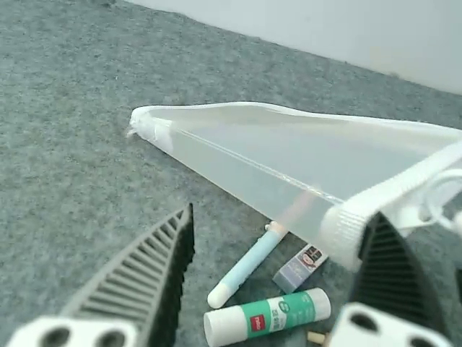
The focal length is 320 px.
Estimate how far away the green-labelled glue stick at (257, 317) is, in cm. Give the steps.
Actual size ≈ 7.6 cm
Edges: (205, 332), (327, 299)
Size in the image = √((327 − 205)² + (332 − 299)²) = 126 px
Distance = focal length × actual size / size in the image = 320 × 7.6 / 126 = 19.3 cm
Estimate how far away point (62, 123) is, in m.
0.263
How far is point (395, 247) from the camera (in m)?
0.105
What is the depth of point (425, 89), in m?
0.400
